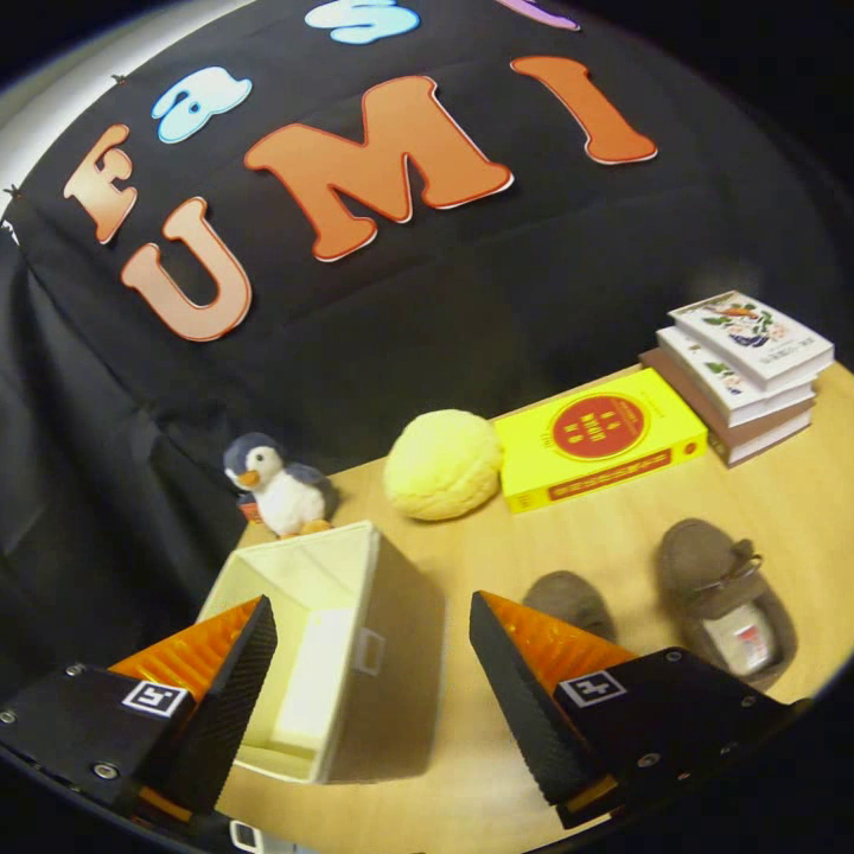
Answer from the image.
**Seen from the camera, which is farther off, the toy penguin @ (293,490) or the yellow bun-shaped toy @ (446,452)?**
toy penguin

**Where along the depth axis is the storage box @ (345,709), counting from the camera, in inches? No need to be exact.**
7

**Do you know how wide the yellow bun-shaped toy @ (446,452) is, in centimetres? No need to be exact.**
15

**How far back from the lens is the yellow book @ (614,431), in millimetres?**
429

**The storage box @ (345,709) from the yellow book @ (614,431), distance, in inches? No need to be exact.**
18

